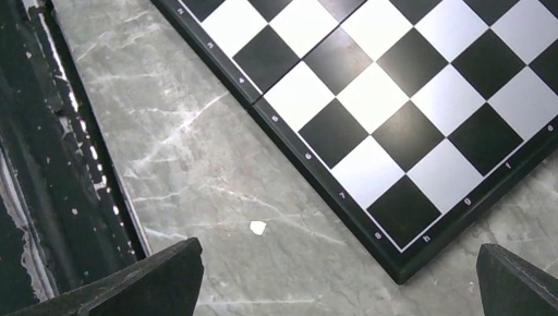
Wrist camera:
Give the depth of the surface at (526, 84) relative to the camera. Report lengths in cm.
Approx. 25.8 centimeters
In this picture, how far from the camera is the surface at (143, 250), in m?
Approx. 0.326 meters
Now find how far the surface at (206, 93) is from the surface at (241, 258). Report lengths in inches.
Approx. 4.4 inches
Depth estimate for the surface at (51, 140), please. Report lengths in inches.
Approx. 14.0 inches
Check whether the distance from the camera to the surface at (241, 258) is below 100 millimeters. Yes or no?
No
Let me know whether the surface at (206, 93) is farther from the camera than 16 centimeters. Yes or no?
Yes
